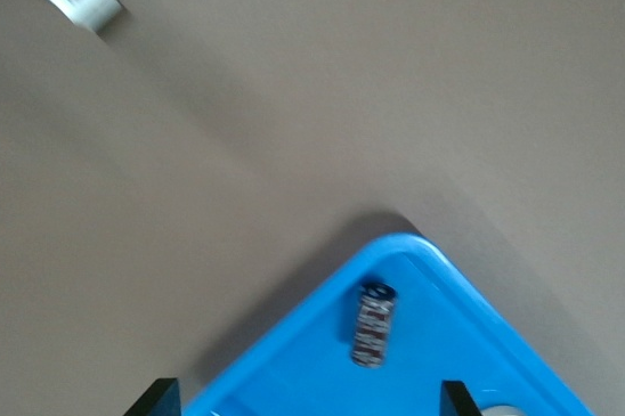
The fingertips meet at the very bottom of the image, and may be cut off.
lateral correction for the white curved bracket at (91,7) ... Left.
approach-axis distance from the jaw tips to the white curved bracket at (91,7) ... 4.1 in.
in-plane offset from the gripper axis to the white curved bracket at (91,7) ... 5.2 in left, 7.3 in up.
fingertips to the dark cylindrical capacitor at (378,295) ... 6.9 in.
